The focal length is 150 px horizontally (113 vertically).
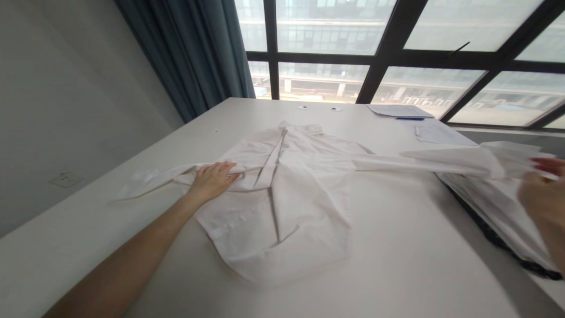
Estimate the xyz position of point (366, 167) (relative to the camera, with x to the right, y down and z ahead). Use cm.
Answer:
(24.6, 3.4, 42.8)

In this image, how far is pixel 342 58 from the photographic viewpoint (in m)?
1.046

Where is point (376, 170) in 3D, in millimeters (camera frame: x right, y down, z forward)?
(272, 46, 419)

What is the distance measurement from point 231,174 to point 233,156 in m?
0.101

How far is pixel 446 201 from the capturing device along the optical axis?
34.4 cm

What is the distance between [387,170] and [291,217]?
0.323 metres

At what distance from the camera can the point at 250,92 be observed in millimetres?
1222

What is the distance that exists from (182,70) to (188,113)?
1.348 ft

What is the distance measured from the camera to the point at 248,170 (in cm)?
42.2

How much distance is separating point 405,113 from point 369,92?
0.577m

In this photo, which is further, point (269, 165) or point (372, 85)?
point (372, 85)

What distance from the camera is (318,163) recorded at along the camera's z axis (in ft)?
1.445

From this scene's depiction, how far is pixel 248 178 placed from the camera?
0.403m

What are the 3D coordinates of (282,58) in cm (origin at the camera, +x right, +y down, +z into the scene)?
(0.6, -98.6, 109.8)

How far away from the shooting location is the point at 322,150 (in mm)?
501

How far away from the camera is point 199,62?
1058 millimetres

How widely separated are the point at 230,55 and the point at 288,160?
1127 millimetres

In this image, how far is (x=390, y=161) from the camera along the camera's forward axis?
43.5cm

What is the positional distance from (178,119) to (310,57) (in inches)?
49.28
